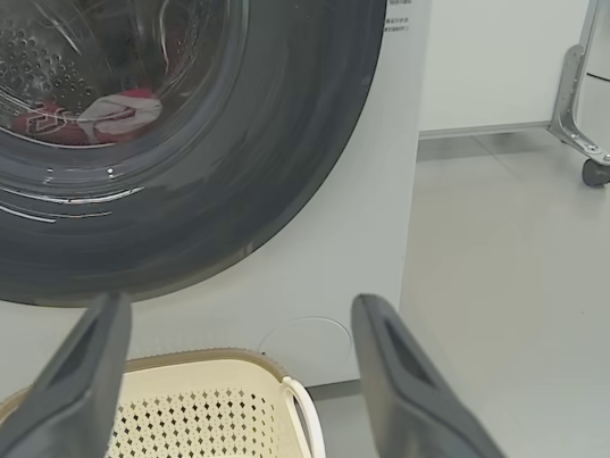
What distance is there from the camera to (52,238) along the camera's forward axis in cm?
44.4

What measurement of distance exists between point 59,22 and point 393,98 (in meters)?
0.29

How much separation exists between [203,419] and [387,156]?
321 mm

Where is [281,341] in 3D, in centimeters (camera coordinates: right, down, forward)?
(-2.6, 12.2, 59.5)

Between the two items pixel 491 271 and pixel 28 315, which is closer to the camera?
pixel 28 315

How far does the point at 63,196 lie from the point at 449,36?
84.0 cm

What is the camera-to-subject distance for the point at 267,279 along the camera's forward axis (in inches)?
21.57

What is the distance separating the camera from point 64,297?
1.509 feet

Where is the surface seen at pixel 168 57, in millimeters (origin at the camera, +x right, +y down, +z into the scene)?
(-118, -149, 482)

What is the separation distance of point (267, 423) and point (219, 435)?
0.06 meters

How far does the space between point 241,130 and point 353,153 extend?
0.11 meters

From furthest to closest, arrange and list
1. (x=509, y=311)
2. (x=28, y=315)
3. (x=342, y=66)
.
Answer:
1. (x=509, y=311)
2. (x=28, y=315)
3. (x=342, y=66)

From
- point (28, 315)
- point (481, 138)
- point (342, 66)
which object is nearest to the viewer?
point (342, 66)

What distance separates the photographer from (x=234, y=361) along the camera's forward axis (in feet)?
1.74

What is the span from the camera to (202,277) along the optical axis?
1.579 feet

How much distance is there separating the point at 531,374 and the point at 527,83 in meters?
0.68

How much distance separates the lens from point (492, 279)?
878 millimetres

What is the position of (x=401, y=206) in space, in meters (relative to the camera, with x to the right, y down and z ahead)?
(0.090, -0.020, 0.535)

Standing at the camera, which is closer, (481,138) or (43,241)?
(43,241)

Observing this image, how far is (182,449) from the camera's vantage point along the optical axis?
0.57 metres

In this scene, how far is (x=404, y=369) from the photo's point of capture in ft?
0.28

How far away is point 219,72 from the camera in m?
0.45

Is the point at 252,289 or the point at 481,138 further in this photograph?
the point at 481,138
